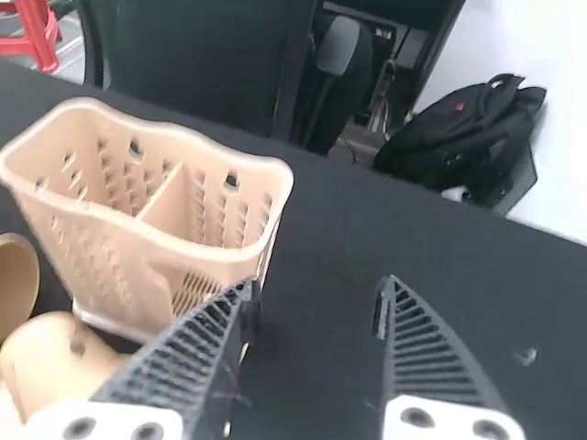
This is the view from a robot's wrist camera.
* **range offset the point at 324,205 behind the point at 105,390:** 0.351 m.
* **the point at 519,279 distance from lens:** 0.413 m.
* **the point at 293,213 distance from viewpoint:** 0.421 m.
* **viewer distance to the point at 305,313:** 0.348 m.
